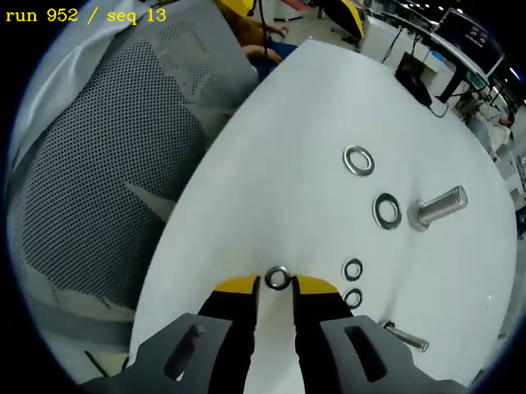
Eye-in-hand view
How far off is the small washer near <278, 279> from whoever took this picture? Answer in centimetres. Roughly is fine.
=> 12 cm
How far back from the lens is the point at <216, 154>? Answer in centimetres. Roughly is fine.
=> 16 cm
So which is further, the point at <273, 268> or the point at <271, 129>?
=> the point at <271, 129>
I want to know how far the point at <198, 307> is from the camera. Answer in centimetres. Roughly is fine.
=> 12 cm
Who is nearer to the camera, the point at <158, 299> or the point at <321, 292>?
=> the point at <321, 292>
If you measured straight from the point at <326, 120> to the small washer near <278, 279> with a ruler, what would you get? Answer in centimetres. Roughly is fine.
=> 17 cm
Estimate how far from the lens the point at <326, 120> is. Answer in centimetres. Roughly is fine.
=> 18 cm
